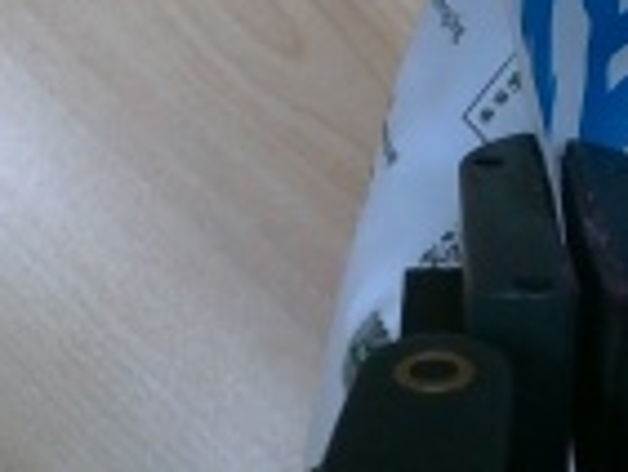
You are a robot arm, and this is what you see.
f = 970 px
Which sits closer to the camera, the point at (x=558, y=189) or the point at (x=144, y=296), in this frame? Tell me briefly.
It looks like the point at (x=558, y=189) is nearer.
Distance of the point at (x=260, y=340) from the lens? I need it in m. Tell me briefly.
The point at (x=260, y=340) sits about 0.215 m away.
What's the range from the camera to the point at (x=287, y=73)? I need it in m. Tell me briefly.
Close to 0.214 m.
How far off is the point at (x=144, y=411) from whoever took this picture? I need it in m. Tell me briefly.
I'd estimate 0.219 m.
From where this photo was taken, how far away is the point at (x=149, y=82)? I need it in m. Tell me briefly.
Its depth is about 0.218 m.
What is the distance between the camera and the point at (x=162, y=460)? I need it in m. Tell me briefly.
That's 0.218 m.
